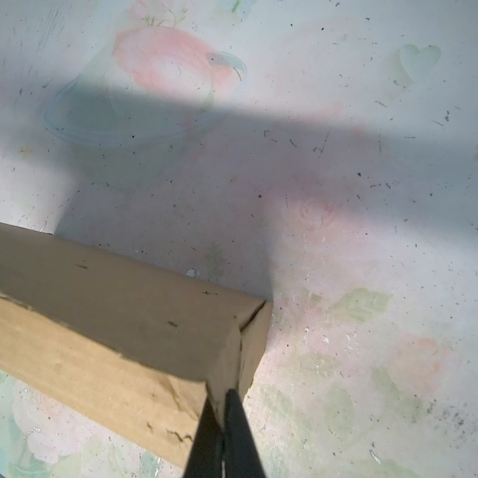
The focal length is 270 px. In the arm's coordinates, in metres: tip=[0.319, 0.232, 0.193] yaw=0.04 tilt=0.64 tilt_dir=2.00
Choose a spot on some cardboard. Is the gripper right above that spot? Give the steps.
Cardboard: at (87, 344)
Going straight down, the gripper lands at: (235, 376)
Offset right in the image ≈ -0.043 m
Offset up in the image ≈ 0.020 m
Image right, in the arm's axes = (cos(yaw), sin(yaw)) = (cos(0.04), sin(0.04)) = (0.999, 0.040)
Image up, in the arm's axes = (-sin(yaw), cos(yaw)) = (-0.040, 0.999)
Move = offset right × image right + offset up × image up = -0.043 × (0.999, 0.040) + 0.020 × (-0.040, 0.999) = (-0.044, 0.018) m
Target = tip + move = (0.319, 0.232) + (-0.044, 0.018) = (0.275, 0.250) m
Distance to move = √((-0.044)² + 0.018²) = 0.048 m
Lined up (within 0.02 m)? 0.048 ≥ 0.02, so no
